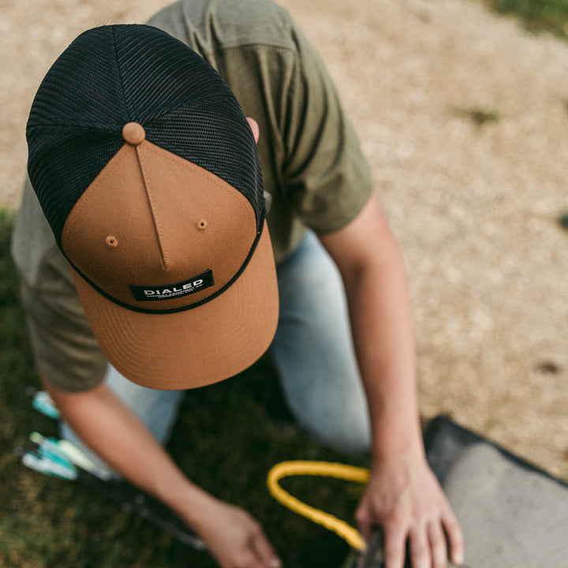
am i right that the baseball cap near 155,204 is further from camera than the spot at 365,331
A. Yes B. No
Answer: B.
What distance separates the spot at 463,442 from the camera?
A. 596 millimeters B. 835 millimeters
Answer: B.
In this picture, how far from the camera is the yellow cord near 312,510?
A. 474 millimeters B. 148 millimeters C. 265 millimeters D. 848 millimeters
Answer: D.
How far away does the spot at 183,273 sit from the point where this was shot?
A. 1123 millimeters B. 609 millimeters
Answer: B.
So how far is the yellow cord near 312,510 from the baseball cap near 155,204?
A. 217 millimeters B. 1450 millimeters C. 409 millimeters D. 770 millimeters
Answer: C.
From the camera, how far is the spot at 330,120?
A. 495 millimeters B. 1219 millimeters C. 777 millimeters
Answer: C.
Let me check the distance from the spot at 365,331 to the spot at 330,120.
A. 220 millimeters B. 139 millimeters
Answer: A.
